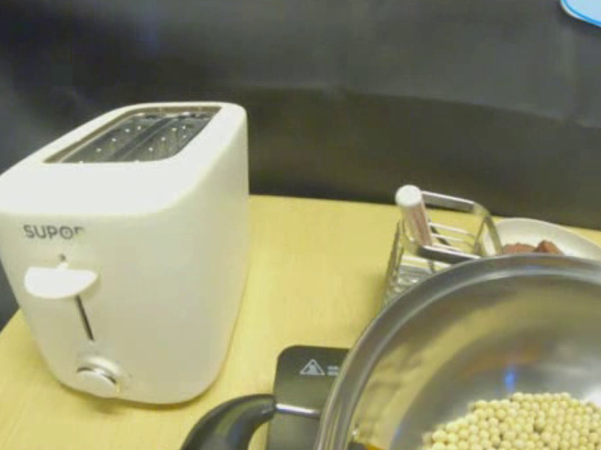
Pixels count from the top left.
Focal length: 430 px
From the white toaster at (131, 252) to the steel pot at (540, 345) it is 9.5 in.
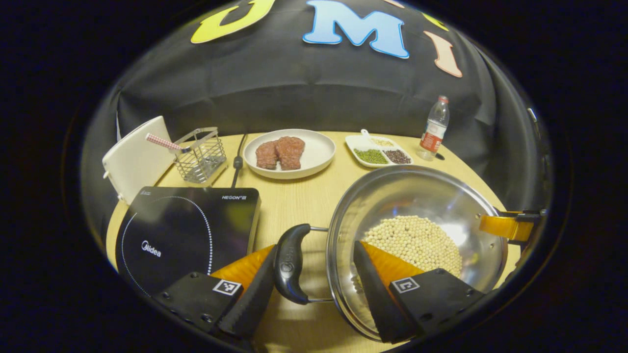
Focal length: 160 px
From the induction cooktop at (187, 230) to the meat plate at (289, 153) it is 10.6 in.
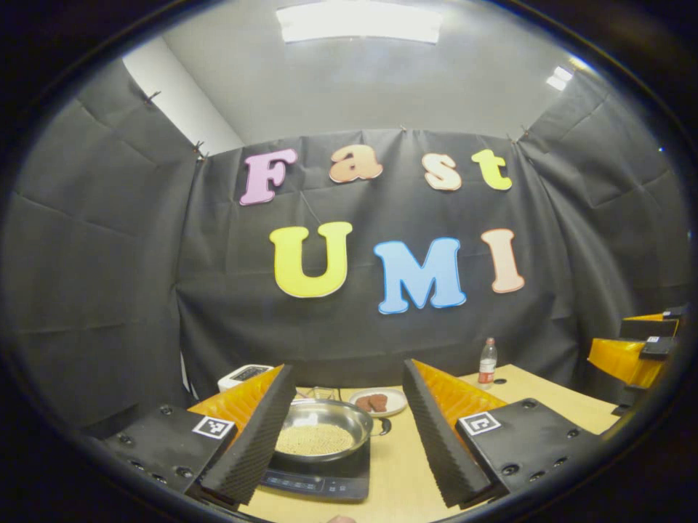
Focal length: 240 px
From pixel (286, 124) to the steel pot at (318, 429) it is 133.2 in.
